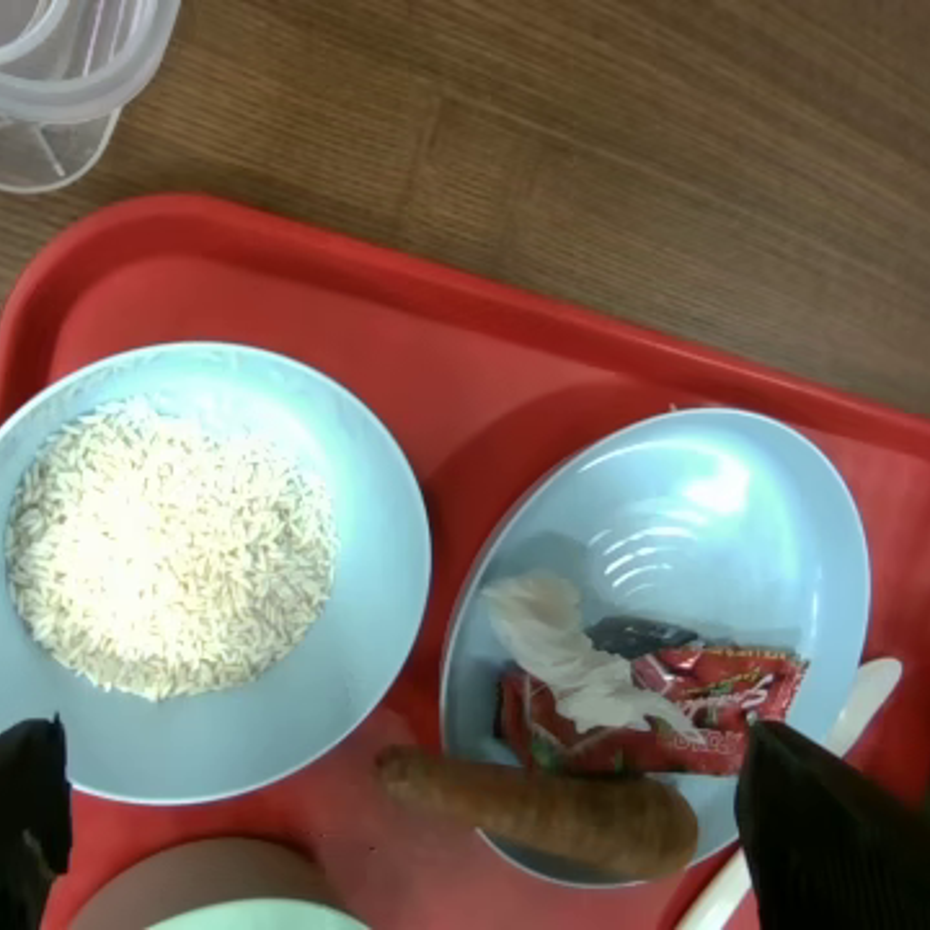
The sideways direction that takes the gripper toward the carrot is right.
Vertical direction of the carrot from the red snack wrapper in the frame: down
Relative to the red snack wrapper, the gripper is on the left.
